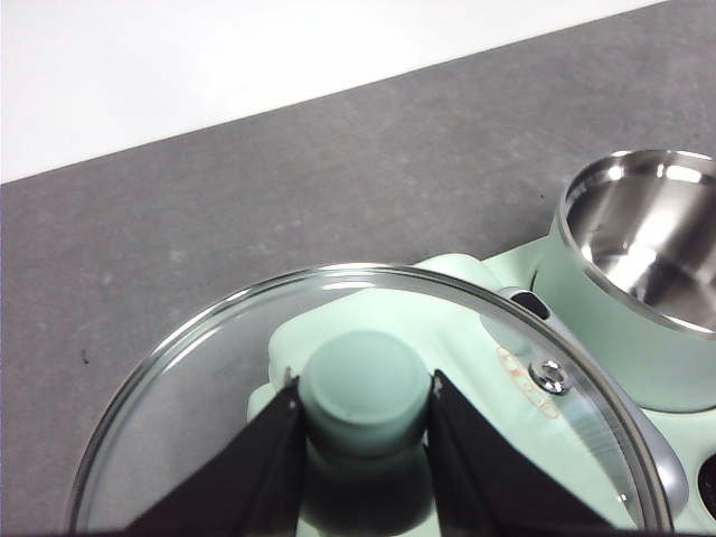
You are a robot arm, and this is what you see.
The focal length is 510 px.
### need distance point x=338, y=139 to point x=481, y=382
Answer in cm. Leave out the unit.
46.6

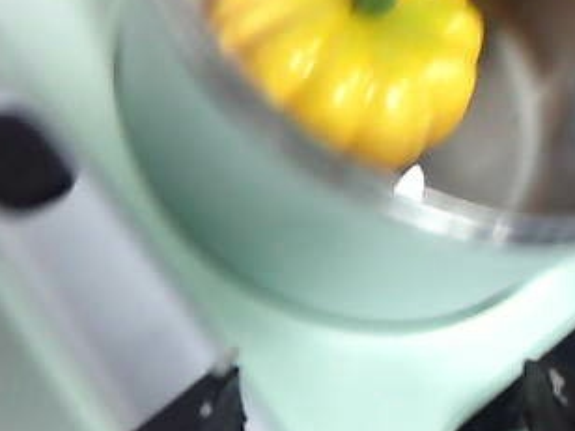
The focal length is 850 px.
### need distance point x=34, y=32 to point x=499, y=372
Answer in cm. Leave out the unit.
16.8

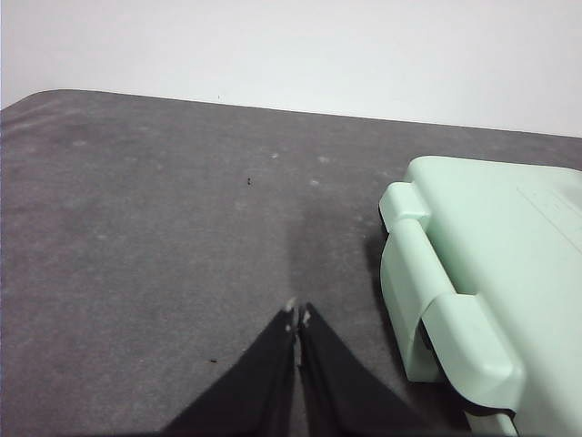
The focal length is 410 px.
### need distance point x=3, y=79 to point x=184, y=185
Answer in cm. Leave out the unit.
44.0

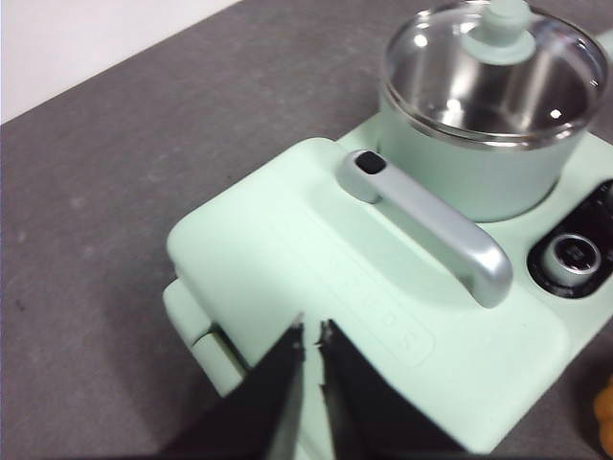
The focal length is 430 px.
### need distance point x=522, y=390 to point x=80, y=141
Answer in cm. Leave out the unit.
52.6

